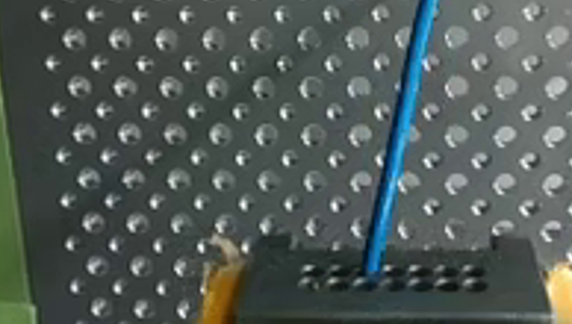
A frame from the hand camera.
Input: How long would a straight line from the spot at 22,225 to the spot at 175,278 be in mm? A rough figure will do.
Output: approx 73 millimetres
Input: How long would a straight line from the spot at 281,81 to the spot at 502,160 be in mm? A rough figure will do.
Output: approx 97 millimetres
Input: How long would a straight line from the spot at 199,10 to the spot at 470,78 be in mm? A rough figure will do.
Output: approx 114 millimetres
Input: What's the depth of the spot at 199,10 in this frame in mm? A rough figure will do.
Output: Approximately 370 millimetres.
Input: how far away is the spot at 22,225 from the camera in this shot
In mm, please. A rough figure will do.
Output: Close to 410 millimetres.
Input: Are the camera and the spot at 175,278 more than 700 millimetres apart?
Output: no
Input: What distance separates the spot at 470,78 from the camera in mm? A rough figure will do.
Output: It's 352 millimetres away.
